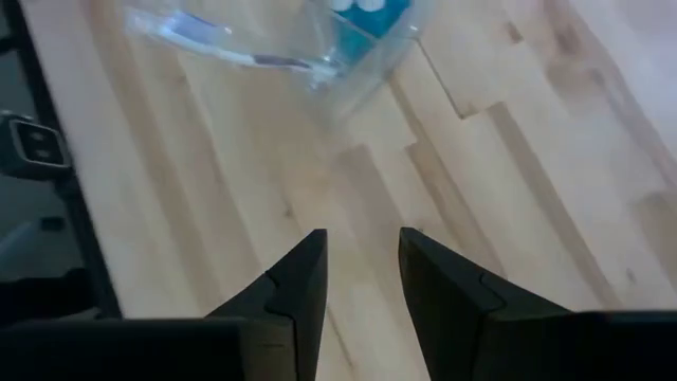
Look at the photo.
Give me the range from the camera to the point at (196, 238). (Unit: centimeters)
Estimated at 32.5 centimeters.

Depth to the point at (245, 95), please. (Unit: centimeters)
Roughly 33.9 centimeters.

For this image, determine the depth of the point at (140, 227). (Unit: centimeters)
Estimated at 33.2 centimeters.

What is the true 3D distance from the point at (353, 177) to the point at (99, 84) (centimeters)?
Approximately 28.3 centimeters.

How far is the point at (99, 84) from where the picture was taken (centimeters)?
That's 35.6 centimeters.

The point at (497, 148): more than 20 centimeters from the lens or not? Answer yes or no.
yes

